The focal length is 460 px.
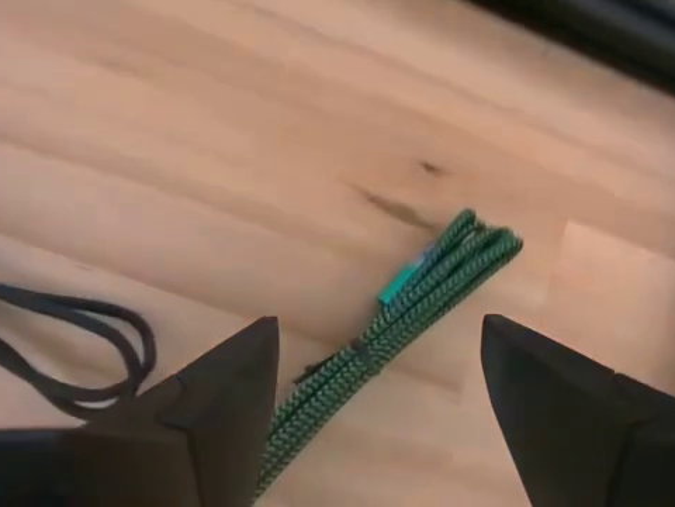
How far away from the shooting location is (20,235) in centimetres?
13.6

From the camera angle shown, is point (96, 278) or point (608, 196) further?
point (608, 196)

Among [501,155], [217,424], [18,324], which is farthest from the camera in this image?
[501,155]

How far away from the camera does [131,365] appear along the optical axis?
134mm

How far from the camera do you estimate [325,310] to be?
5.91 inches

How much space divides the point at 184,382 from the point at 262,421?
0.027 m

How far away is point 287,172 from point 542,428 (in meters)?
0.106

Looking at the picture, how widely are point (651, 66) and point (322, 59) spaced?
0.417 ft

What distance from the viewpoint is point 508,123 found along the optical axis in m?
0.167

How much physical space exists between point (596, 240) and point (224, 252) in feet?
0.444

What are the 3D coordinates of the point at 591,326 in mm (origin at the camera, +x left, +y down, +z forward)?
(-93, 27, 167)

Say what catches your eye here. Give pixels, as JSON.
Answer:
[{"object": "green braided cable", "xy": [418, 302]}, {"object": "thin black cable", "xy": [28, 302]}]

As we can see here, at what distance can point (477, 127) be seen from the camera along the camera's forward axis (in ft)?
0.540

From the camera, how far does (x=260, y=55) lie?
6.02 inches

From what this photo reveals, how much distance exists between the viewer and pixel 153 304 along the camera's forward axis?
0.462 ft

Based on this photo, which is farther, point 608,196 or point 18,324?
point 608,196

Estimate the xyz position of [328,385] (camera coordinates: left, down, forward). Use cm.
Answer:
(0.3, 4.0, 13.8)

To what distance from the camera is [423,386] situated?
154 mm
